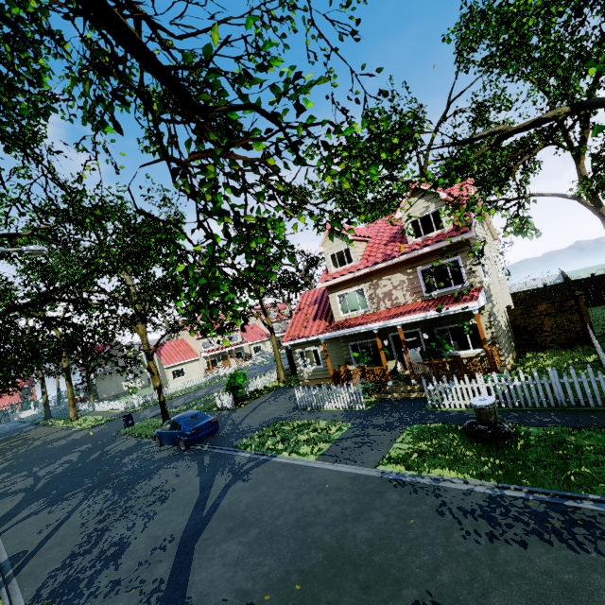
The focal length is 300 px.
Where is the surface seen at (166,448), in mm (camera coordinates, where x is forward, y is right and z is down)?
(15602, -6996, 7533)

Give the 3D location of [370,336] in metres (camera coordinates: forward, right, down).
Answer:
(16.91, 3.78, 1.88)

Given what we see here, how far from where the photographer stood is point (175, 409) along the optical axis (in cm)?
2542

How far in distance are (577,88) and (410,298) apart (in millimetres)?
9213

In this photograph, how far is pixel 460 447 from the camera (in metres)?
8.32

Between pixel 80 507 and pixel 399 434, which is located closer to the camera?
pixel 399 434

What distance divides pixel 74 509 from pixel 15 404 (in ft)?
270

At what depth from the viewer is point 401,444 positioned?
948 cm

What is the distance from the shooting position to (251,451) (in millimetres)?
12156

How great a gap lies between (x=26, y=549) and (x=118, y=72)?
13.2 metres

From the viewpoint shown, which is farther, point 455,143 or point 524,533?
point 455,143

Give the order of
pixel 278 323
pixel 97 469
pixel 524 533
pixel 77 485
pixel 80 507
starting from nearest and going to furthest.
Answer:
pixel 524 533 < pixel 80 507 < pixel 77 485 < pixel 97 469 < pixel 278 323

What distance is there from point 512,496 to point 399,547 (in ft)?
8.74

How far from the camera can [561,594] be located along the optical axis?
4172mm

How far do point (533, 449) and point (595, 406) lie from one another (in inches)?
116

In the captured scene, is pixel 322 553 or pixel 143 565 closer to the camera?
pixel 322 553

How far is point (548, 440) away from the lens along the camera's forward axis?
25.1 feet

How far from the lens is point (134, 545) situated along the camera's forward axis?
7820mm

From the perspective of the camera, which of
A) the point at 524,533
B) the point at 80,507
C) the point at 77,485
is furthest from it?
the point at 77,485

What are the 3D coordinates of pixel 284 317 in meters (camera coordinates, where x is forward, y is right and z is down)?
(59.75, -3.64, 2.89)

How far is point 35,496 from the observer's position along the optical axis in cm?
1336

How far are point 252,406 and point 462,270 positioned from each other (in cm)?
1428

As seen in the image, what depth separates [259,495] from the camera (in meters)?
8.71
